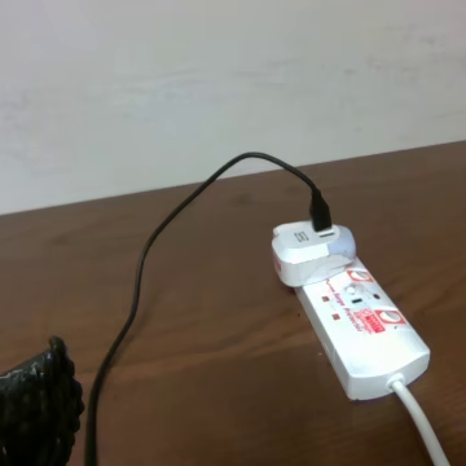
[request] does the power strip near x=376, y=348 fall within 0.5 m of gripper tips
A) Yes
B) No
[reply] A
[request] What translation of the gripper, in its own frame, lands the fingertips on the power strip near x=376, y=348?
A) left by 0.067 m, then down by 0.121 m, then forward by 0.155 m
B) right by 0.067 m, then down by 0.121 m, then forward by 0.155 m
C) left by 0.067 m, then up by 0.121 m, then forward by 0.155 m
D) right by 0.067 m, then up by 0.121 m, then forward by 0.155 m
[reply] B
